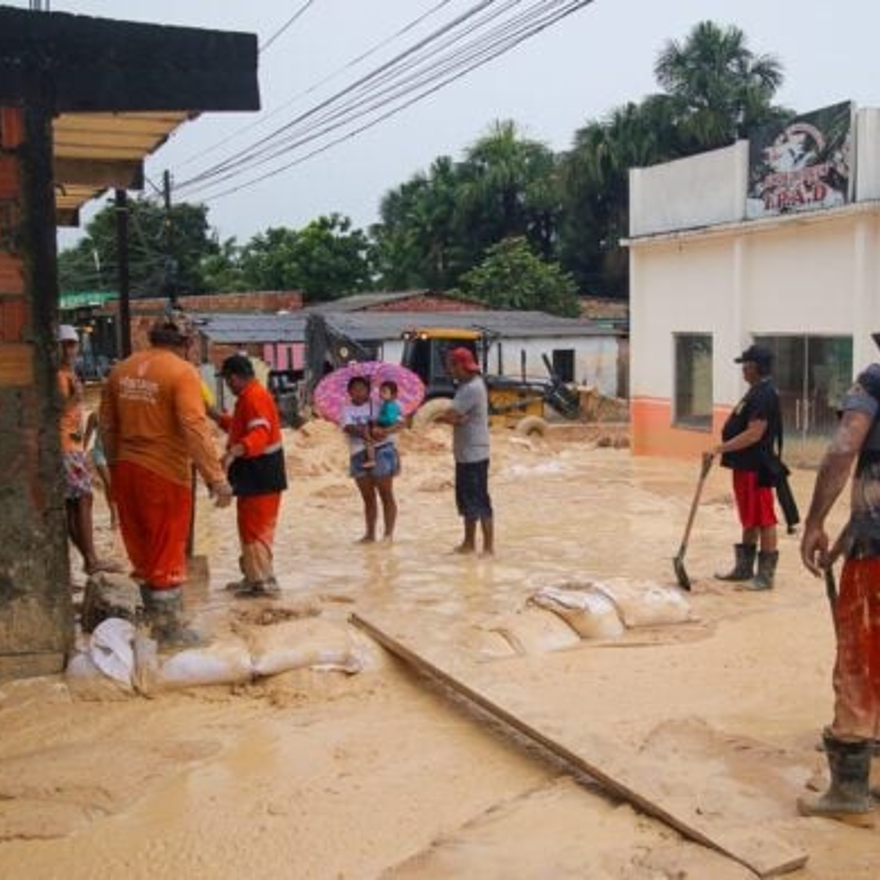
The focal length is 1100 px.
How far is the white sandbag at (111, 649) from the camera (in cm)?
504.7
